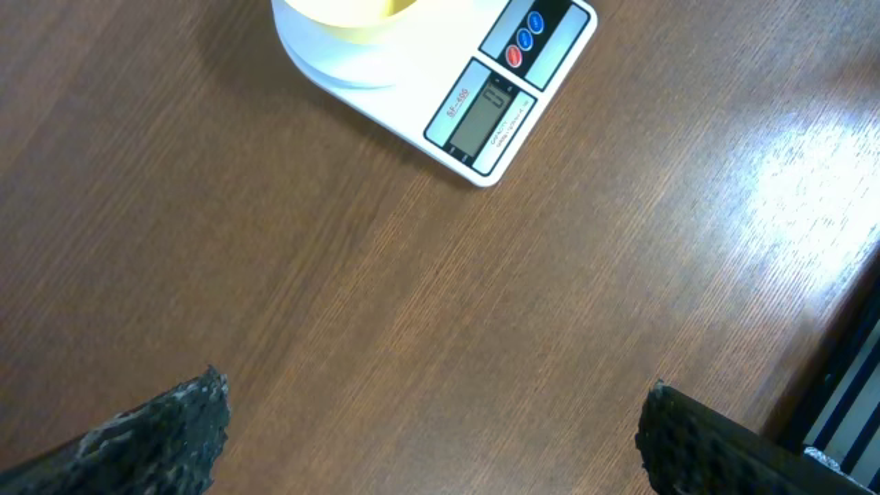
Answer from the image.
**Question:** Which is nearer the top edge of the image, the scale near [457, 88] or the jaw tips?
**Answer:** The scale near [457, 88]

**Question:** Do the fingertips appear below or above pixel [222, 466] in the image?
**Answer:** Above

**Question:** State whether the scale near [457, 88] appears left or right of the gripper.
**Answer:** Right

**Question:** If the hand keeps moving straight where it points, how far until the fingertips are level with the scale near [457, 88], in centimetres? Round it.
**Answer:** 26 cm

